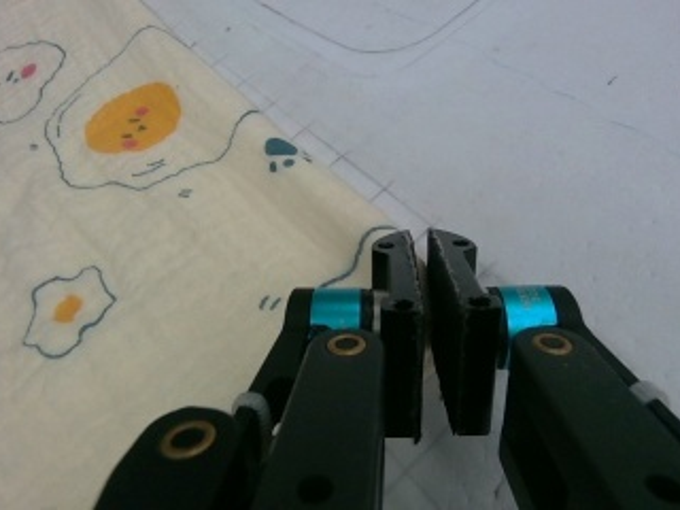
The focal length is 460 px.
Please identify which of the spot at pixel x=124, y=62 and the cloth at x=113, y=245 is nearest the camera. cloth at x=113, y=245
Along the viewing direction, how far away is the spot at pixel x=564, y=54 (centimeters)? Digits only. 14.2
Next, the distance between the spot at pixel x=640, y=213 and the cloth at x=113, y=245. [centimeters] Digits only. 15.5
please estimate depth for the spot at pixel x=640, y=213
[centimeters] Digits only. 11.1
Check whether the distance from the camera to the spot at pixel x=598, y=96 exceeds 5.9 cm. Yes.
